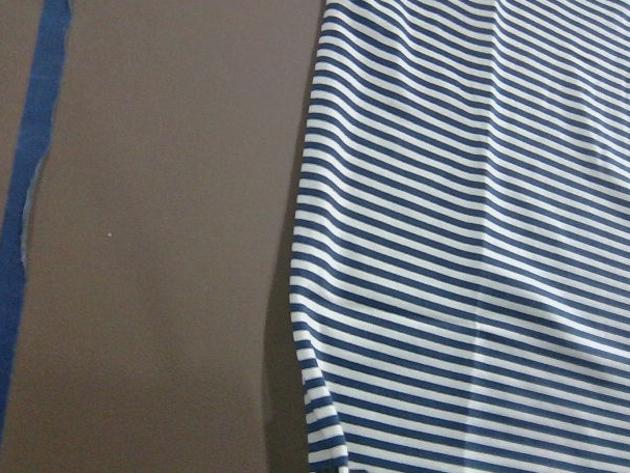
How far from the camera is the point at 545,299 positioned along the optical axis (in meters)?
0.225

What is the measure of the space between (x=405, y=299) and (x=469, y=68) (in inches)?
4.77

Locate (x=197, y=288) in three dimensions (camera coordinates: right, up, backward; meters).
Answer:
(-0.042, -0.019, -0.172)

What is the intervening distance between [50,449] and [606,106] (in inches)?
11.94

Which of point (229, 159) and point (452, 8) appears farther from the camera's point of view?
point (452, 8)

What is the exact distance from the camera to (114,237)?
0.167 metres

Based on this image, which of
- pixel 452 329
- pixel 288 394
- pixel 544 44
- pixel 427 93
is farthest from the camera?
pixel 544 44

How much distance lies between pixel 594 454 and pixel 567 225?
0.107 meters

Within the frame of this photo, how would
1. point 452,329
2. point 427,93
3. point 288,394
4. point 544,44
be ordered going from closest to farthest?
point 288,394 → point 452,329 → point 427,93 → point 544,44

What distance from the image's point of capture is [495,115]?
0.238 meters

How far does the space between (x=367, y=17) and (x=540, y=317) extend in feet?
0.518

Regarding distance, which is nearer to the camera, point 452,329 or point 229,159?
point 229,159

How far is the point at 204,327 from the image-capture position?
0.561 ft

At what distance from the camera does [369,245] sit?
0.201 m

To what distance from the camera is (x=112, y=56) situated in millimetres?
178

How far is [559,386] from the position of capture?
22.0 centimetres

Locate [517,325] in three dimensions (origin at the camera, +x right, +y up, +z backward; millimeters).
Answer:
(91, -40, -218)

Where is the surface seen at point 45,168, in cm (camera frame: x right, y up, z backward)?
(-9.2, 2.3, -16.4)

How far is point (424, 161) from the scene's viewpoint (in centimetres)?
21.8

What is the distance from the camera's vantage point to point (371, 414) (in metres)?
0.186

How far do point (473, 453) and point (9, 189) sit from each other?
0.659 ft

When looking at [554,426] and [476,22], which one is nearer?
[554,426]

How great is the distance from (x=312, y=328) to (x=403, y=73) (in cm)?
12.5
